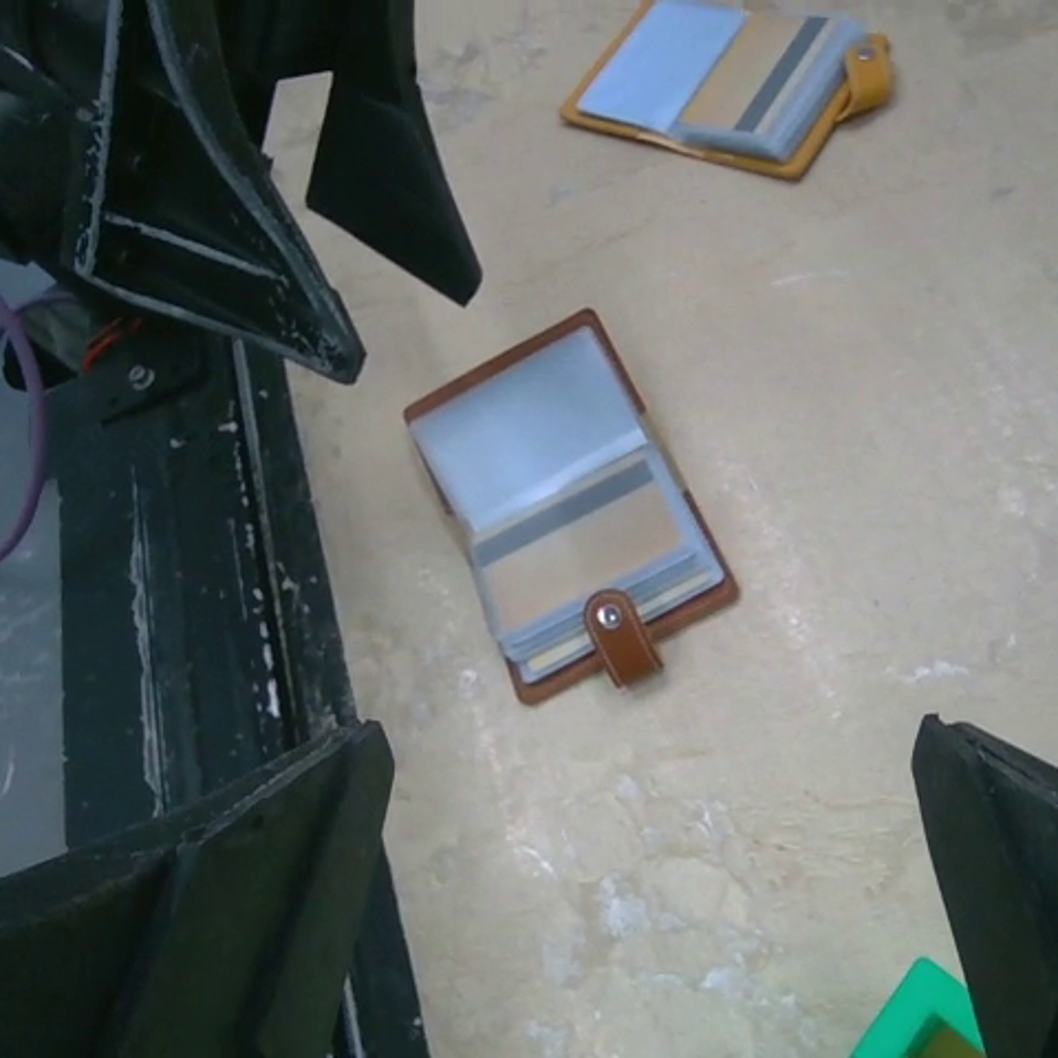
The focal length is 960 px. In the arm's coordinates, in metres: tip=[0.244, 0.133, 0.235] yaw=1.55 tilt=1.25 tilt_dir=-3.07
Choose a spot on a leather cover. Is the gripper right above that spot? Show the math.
Leather cover: at (865, 89)
Where the gripper would land: (823, 934)
Error right in the image ≈ 0.061 m
Error up in the image ≈ 0.395 m
Image right, in the arm's axes = (cos(yaw), sin(yaw)) = (cos(1.55), sin(1.55)) = (0.021, 1.000)
Image up, in the arm's axes = (-sin(yaw), cos(yaw)) = (-1.000, 0.021)
Move = error right × image right + error up × image up = 0.061 × (0.021, 1.000) + 0.395 × (-1.000, 0.021) = (-0.394, 0.069) m
New position = tip + move = (0.244, 0.133) + (-0.394, 0.069) = (-0.150, 0.202) m
Distance to move = √((-0.394)² + 0.069²) = 0.400 m
Lined up (within 0.02 m)? 0.400 ≥ 0.02, so no
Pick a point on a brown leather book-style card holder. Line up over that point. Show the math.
Brown leather book-style card holder: at (567, 501)
Where the gripper would land: (823, 934)
Error right in the image ≈ -0.095 m
Error up in the image ≈ 0.181 m
Image right, in the arm's axes = (cos(yaw), sin(yaw)) = (cos(1.55), sin(1.55)) = (0.021, 1.000)
Image up, in the arm's axes = (-sin(yaw), cos(yaw)) = (-1.000, 0.021)
Move = error right × image right + error up × image up = -0.095 × (0.021, 1.000) + 0.181 × (-1.000, 0.021) = (-0.183, -0.091) m
New position = tip + move = (0.244, 0.133) + (-0.183, -0.091) = (0.061, 0.042) m
Distance to move = √((-0.183)² + (-0.091)²) = 0.204 m
Lined up already (within 0.02 m)? 0.204 ≥ 0.02, so no
